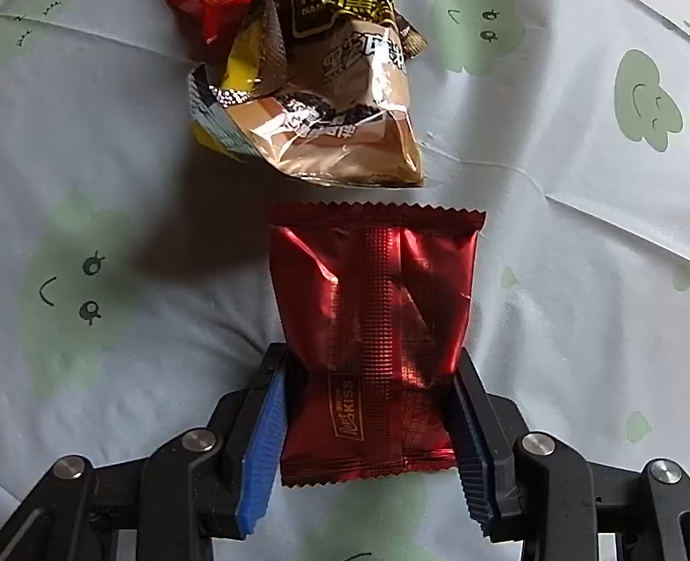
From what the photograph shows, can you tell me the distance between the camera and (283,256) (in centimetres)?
10.6

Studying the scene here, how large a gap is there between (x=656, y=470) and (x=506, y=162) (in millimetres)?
114

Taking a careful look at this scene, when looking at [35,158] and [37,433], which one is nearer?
[37,433]

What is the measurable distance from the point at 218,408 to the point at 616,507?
8.6 cm

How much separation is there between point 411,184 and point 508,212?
3.9 centimetres

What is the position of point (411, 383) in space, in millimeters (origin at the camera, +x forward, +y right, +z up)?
(105, 16, -25)

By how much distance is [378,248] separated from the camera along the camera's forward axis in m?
0.107

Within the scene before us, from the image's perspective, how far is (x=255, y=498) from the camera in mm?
75

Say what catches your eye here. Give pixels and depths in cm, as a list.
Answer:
- white tablecloth [619, 244]: 14.3 cm
- dark red foil packet [375, 323]: 10.5 cm

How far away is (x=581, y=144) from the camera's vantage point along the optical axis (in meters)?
0.153

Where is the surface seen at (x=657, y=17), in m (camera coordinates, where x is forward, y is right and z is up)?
(0.185, 0.192, 0.157)

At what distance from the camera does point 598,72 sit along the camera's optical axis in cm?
16.5

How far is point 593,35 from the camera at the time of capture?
0.171 metres

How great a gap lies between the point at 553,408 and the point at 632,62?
0.583ft

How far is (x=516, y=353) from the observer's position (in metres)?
0.129

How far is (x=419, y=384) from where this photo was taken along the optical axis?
106mm

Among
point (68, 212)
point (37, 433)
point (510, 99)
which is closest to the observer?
point (37, 433)

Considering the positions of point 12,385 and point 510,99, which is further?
point 510,99
